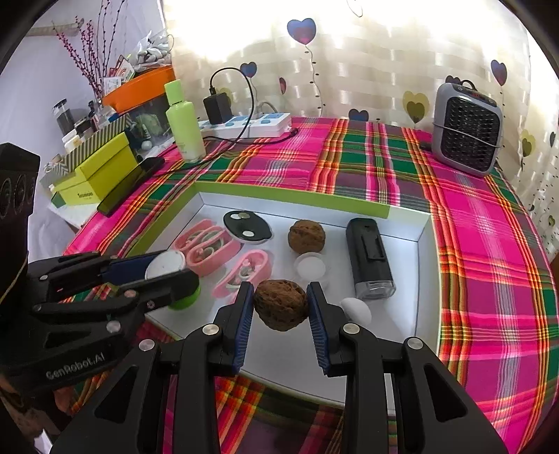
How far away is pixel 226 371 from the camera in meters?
0.065

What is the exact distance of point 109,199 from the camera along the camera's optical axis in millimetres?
309

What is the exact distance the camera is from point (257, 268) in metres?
0.160

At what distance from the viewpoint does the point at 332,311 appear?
0.089 meters

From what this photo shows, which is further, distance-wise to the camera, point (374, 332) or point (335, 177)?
point (335, 177)

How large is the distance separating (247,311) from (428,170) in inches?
11.66

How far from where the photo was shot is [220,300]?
0.526 ft

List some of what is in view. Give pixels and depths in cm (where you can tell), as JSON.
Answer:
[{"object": "clip", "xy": [266, 269], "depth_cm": 15.9}, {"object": "desk", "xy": [489, 279]}]

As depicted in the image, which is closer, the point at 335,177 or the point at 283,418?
the point at 283,418

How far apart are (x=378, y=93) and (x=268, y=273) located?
17.43 inches

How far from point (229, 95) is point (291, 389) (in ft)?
2.014

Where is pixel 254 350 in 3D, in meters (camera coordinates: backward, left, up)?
(-0.130, 0.016, -0.079)

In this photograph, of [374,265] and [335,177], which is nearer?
[374,265]

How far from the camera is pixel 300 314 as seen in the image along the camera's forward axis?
104 millimetres

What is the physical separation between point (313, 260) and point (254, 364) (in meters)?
0.083

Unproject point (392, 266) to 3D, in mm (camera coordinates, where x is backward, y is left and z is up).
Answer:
(-155, -92, -26)

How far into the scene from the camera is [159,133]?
48.7cm

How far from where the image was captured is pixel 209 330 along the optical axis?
77 mm
